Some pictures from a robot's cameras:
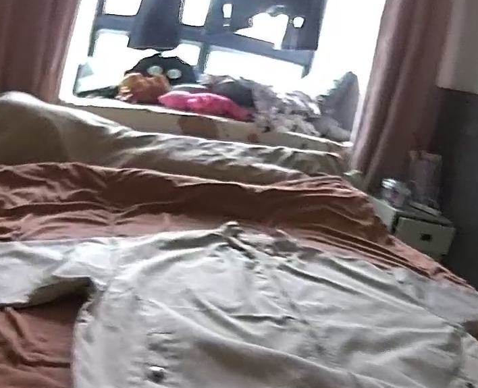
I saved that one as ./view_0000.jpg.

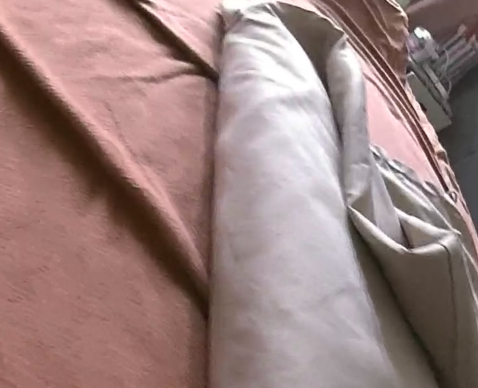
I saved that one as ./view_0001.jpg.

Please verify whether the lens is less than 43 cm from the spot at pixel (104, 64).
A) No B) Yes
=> B
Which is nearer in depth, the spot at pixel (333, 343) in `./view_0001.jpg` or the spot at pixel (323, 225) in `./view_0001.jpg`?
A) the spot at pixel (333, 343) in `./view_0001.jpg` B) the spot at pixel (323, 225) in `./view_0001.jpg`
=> A
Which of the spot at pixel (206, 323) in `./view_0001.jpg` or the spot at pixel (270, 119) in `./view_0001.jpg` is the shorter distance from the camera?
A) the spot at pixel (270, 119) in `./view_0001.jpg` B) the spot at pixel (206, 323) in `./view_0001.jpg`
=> B
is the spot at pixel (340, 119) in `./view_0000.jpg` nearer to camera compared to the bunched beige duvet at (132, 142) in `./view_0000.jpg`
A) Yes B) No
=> B
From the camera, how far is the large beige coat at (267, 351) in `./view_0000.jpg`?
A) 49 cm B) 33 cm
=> A
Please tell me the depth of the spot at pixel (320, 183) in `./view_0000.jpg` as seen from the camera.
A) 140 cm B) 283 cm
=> A
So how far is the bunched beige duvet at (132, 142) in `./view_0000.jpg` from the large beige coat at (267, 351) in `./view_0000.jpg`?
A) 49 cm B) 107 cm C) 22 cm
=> B
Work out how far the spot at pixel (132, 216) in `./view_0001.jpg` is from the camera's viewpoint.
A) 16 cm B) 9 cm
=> A
